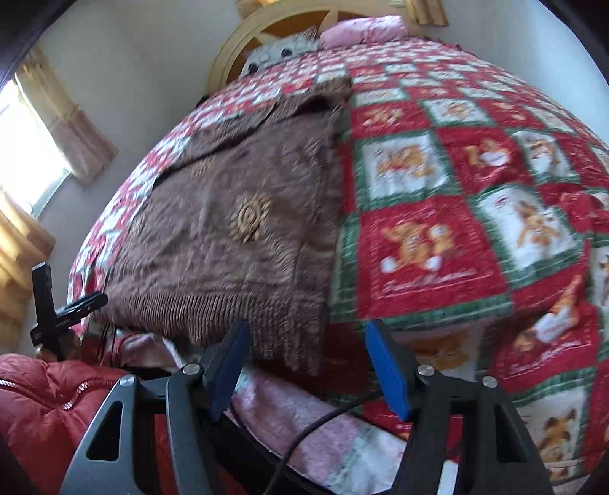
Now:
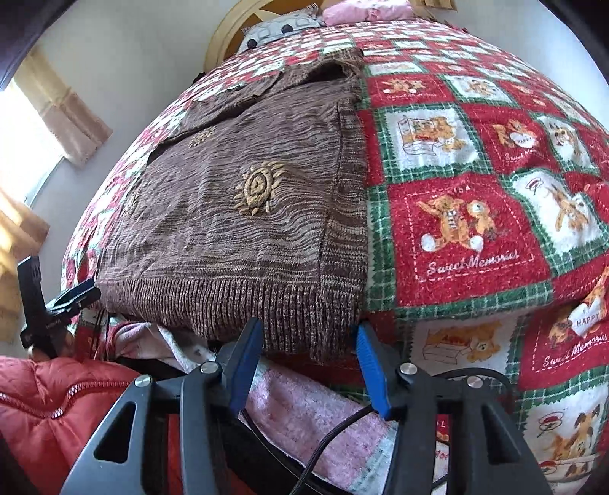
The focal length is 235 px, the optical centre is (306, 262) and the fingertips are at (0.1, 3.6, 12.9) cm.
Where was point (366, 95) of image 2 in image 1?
[348, 127]
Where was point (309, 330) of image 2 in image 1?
[283, 337]
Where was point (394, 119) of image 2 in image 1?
[371, 150]
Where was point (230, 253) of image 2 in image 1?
[224, 274]
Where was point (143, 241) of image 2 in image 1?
[149, 261]
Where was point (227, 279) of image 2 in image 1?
[220, 295]
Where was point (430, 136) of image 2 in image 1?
[403, 164]
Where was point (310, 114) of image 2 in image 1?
[296, 148]
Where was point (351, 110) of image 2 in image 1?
[331, 145]
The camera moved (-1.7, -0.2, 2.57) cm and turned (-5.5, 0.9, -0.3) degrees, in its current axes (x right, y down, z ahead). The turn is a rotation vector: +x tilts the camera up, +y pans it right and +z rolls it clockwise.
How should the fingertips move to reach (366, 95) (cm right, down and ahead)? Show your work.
Match in image 1: (348, 127)
Lens distortion: too large to triangulate
Depth by eye: about 19.5 cm
Right of the camera: about 6.3 cm
Down from the camera: about -17.7 cm
From the fingertips = (right, down, depth) - fingertips = (6.3, -17.7, 19.5) - (0.1, 3.6, 12.9) = (6.2, -21.3, 6.6) cm
If I closed now, would that point be between the fingertips? no
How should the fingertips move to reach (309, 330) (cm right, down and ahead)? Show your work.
Match in image 1: (283, 337)
Lens distortion: too large to triangulate
Depth by eye: about 11.4 cm
Right of the camera = (x - centre x) * depth / focal length = (309 - 306) * 11.4 / 235 = 0.1 cm
Down from the camera = (y - centre y) * depth / focal length = (330 - 262) * 11.4 / 235 = 3.3 cm
From the fingertips = (right, down, depth) - fingertips = (0.1, 3.3, 11.4) - (0.1, 3.6, 12.9) = (0.0, -0.3, -1.5) cm
If I closed now, would that point be between the fingertips? yes
